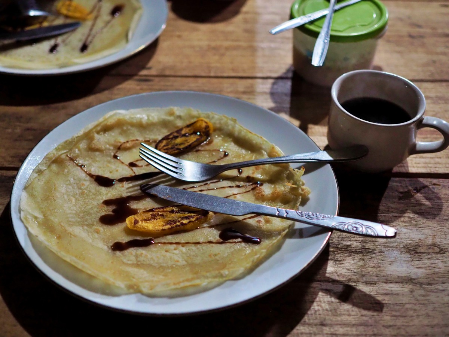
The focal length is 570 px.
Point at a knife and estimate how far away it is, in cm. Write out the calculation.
Position in the image: (266, 210)
Opposite edges: (140, 189), (395, 234)
Size in pixels = sqrt((395 - 140)**2 + (234 - 189)**2) = 259 px
Real size ~ 19.6 cm
Distance from the camera = focal length * real size / size in pixels = 570 * 19.6 / 259 = 43.1 cm
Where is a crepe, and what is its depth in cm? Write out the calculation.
Position in the image: (112, 195)
Opposite edges: (22, 202), (296, 204)
Size in pixels = sqrt((296 - 22)**2 + (204 - 202)**2) = 274 px
Real size ~ 21.8 cm
Distance from the camera = focal length * real size / size in pixels = 570 * 21.8 / 274 = 45.4 cm
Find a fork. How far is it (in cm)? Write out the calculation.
Position in the image: (215, 170)
Opposite edges: (145, 161), (366, 153)
Size in pixels = sqrt((366 - 145)**2 + (161 - 153)**2) = 221 px
Real size ~ 18.5 cm
Distance from the camera = focal length * real size / size in pixels = 570 * 18.5 / 221 = 47.7 cm
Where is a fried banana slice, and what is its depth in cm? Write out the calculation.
Position in the image: (168, 220)
Opposite edges: (126, 222), (213, 215)
Size in pixels = sqrt((213 - 126)**2 + (222 - 215)**2) = 87 px
Real size ~ 6.7 cm
Distance from the camera = focal length * real size / size in pixels = 570 * 6.7 / 87 = 43.9 cm
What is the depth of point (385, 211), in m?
0.486
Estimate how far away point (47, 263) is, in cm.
40.9
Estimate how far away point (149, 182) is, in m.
0.479
